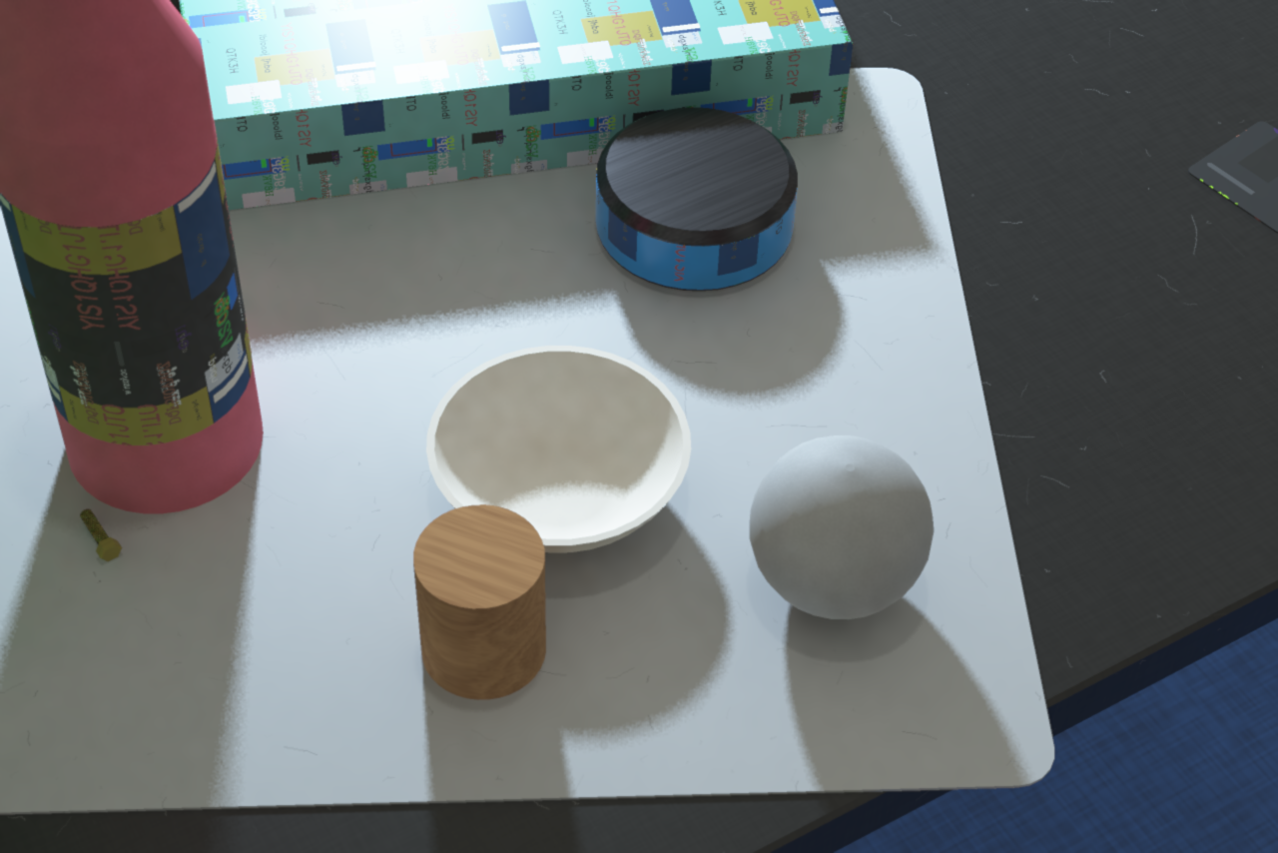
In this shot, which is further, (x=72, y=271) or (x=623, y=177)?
(x=623, y=177)

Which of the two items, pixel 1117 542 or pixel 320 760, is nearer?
pixel 320 760

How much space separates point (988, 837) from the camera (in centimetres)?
180.5

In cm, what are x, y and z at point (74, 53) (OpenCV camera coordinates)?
(-17.6, -11.6, 68.0)

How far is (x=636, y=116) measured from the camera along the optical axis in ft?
3.123

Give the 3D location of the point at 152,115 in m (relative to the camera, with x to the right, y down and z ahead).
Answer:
(-0.156, -0.099, 0.698)

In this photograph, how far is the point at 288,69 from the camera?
0.927m

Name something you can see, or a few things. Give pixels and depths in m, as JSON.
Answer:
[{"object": "can", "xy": [695, 199], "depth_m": 0.903}, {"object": "ball", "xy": [841, 526], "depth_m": 0.759}]

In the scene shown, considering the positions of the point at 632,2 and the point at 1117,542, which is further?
the point at 632,2

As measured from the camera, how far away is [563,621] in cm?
80.3

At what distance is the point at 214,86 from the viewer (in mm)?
918

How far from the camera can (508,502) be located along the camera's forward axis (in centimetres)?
83.4

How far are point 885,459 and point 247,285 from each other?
29.6cm

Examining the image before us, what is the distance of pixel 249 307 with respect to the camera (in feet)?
2.969

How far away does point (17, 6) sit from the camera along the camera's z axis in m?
0.676

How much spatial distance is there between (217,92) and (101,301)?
0.646ft

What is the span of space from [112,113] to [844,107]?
1.267 ft

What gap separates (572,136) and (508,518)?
0.247 m
